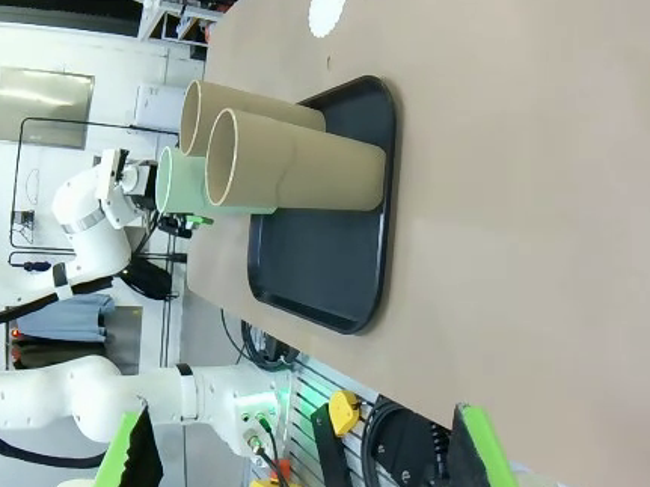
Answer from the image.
more distant of the surface at 80,391 / the surface at 569,478 = The surface at 80,391.
the surface at 243,183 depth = 44.3 centimeters.
greater camera distance (the surface at 441,80, the surface at 426,430) = The surface at 426,430.
d(the surface at 426,430, the surface at 243,183) = 39.3 centimeters.
depth to the surface at 128,308 = 424.8 centimeters.
estimated 3D distance, the surface at 569,478 to the surface at 441,80 = 33.6 centimeters.
d(the surface at 128,308, the surface at 80,391) = 358.6 centimeters.
